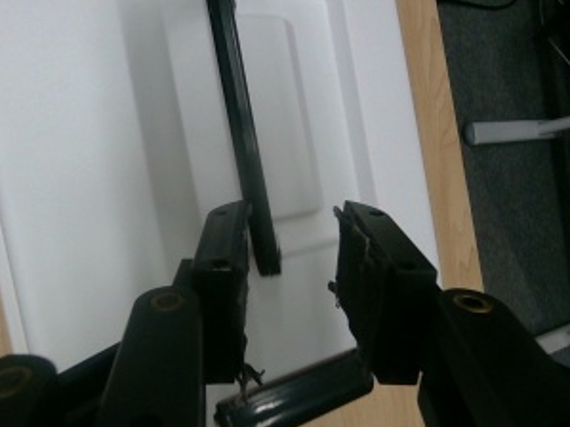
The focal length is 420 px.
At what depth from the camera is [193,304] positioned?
6.9 cm

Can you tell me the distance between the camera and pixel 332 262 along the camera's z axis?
176 millimetres

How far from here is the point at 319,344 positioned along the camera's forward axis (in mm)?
170

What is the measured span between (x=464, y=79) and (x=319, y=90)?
1.339 meters

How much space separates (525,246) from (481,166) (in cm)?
33.3

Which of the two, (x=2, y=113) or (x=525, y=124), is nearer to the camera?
(x=2, y=113)

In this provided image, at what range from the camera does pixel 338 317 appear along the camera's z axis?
6.91 inches

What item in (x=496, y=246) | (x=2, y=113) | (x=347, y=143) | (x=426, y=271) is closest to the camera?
(x=426, y=271)

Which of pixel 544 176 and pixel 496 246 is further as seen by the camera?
pixel 544 176

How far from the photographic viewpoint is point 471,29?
4.514ft

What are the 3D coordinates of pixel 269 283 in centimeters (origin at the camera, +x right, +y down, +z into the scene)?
(-0.6, 2.7, 16.0)

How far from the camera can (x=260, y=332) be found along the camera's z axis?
0.515 feet

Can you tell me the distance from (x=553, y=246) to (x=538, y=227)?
0.109 metres

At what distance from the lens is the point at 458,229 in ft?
1.402

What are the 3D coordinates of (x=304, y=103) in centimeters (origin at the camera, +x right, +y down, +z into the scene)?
(0.8, -4.6, 17.6)

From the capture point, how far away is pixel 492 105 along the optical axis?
1407mm

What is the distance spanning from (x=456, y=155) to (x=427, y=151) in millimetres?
40
